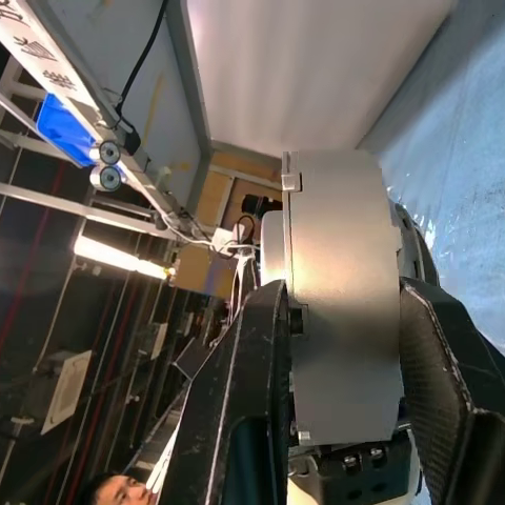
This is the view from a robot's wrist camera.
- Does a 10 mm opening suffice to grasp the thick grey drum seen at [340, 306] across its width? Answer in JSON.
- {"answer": false}
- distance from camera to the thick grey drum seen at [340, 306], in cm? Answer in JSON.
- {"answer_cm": 9.0}
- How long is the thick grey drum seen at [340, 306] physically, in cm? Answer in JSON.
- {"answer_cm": 7.4}
